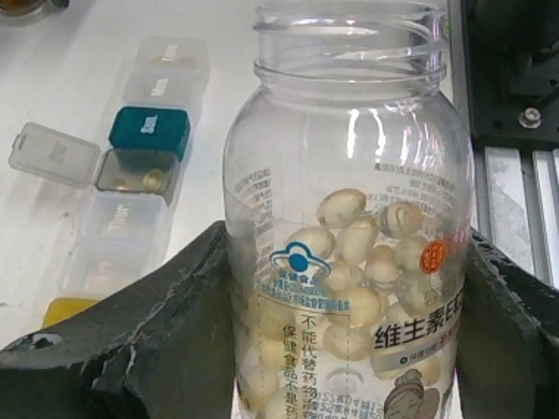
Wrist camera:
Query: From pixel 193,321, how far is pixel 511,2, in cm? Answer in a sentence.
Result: The real-world distance between pixel 193,321 and pixel 511,2 is approximately 30.8 cm.
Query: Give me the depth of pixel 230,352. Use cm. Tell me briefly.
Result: The photo places pixel 230,352 at a depth of 12.7 cm.
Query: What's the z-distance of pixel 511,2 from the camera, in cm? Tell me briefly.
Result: The distance between the lens and pixel 511,2 is 32.6 cm.
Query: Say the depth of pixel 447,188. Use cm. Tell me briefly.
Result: Pixel 447,188 sits 10.0 cm from the camera.
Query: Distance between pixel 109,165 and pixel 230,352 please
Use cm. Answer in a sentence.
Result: The vector from pixel 109,165 to pixel 230,352 has a length of 21.4 cm.
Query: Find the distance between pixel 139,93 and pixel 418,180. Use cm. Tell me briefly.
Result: The estimated distance from pixel 418,180 to pixel 139,93 is 27.0 cm.
